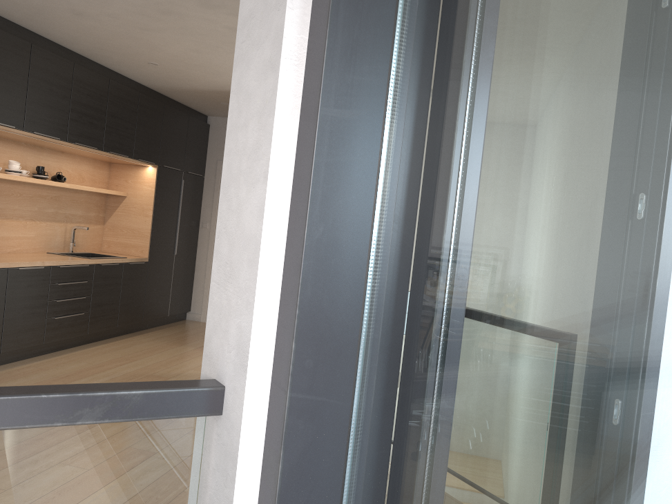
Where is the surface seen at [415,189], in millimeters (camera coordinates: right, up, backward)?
(118, 93, -912)

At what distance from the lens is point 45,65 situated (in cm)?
497

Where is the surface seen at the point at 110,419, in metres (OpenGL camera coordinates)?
(-0.35, -0.26, -0.94)

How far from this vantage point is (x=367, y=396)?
97 centimetres

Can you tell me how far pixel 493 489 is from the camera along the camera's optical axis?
0.74 m

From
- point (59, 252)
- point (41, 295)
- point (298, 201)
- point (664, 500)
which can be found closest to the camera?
point (664, 500)

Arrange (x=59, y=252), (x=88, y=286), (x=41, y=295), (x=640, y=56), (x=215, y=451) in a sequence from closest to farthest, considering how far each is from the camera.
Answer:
(x=640, y=56)
(x=215, y=451)
(x=41, y=295)
(x=88, y=286)
(x=59, y=252)

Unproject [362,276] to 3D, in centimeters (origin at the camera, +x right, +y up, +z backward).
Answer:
(4, -4, -99)

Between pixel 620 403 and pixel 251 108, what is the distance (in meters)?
0.71

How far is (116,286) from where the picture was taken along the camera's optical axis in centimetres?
634

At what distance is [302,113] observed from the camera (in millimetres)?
967

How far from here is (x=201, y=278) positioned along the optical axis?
26.5 ft

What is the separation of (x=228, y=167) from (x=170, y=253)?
6.53 metres

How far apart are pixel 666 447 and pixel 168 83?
6317 mm

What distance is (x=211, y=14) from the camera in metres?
3.98

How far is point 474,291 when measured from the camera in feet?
2.61

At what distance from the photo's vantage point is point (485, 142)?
798 millimetres

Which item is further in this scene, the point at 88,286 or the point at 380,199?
the point at 88,286

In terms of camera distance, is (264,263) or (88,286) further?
(88,286)

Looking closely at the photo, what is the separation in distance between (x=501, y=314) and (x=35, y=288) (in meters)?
5.21

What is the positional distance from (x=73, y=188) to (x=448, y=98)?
5.85 metres

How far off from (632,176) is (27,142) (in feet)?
19.3

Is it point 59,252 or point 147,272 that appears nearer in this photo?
point 59,252
